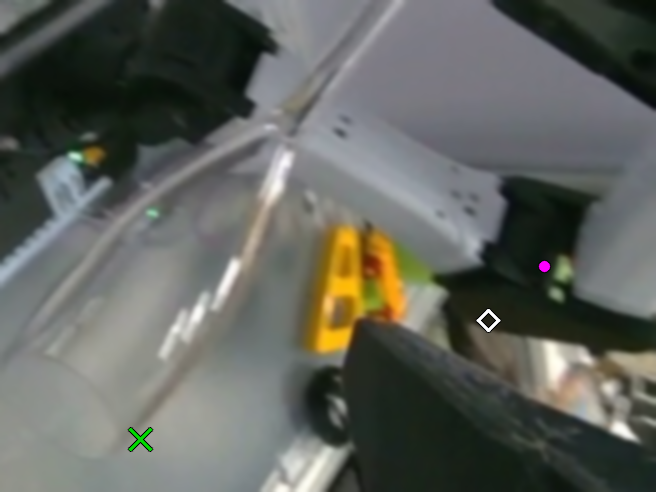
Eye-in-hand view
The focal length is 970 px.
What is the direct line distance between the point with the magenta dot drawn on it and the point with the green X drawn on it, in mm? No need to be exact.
approx. 336 mm
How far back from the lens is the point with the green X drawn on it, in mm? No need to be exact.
approx. 770 mm
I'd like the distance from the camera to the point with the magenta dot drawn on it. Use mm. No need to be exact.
approx. 664 mm
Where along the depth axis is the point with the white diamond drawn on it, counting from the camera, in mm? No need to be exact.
approx. 685 mm
